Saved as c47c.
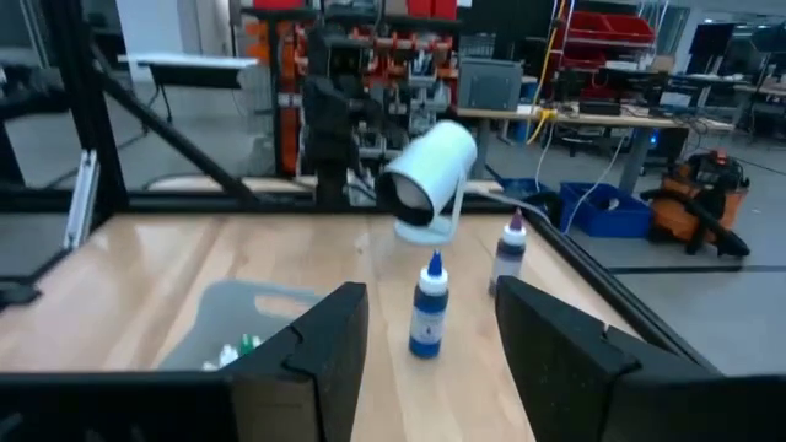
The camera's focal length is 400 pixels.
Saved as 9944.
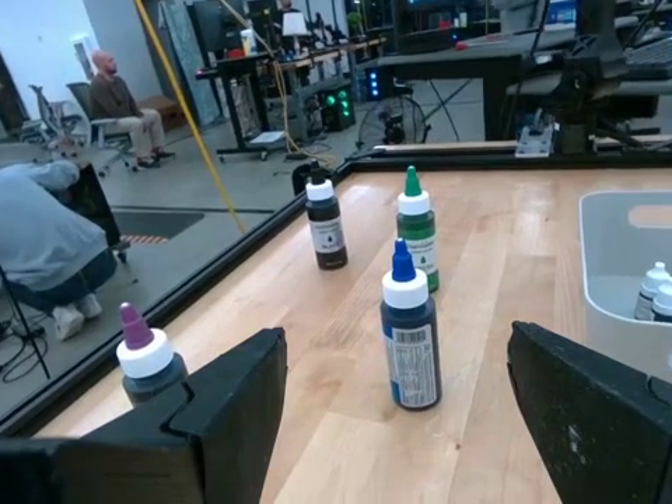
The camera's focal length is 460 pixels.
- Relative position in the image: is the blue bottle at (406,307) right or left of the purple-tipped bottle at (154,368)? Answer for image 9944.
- right
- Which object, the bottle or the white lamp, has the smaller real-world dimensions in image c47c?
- the bottle
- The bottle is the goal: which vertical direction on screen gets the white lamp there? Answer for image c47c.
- down
